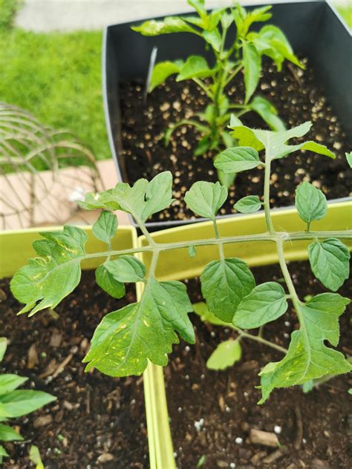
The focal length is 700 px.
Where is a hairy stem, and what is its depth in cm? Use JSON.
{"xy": [260, 340], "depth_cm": 57.6}
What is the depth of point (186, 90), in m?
0.736
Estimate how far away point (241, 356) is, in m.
0.601
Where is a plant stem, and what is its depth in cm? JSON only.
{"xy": [267, 197], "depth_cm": 43.0}
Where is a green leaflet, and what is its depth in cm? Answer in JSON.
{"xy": [142, 331], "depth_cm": 42.2}
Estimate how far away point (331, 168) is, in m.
0.674
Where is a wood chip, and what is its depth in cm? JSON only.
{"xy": [264, 438], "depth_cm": 56.8}
